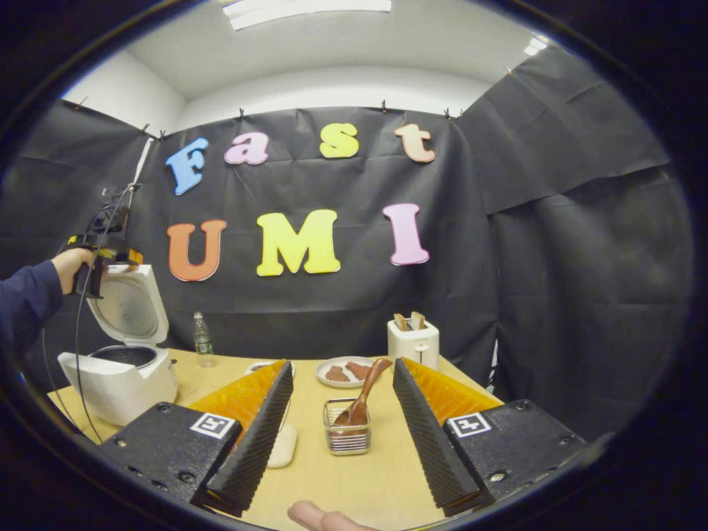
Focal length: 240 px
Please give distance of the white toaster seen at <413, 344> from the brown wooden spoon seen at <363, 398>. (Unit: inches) ~10.5 inches
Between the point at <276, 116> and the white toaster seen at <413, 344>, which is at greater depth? The point at <276, 116> is further away.
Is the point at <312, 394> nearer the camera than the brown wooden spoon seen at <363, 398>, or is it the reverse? It's the brown wooden spoon seen at <363, 398>.
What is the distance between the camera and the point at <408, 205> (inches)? I'd estimate 40.2 inches.
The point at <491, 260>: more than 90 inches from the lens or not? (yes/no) No.
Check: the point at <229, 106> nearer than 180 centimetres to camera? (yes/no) Yes.
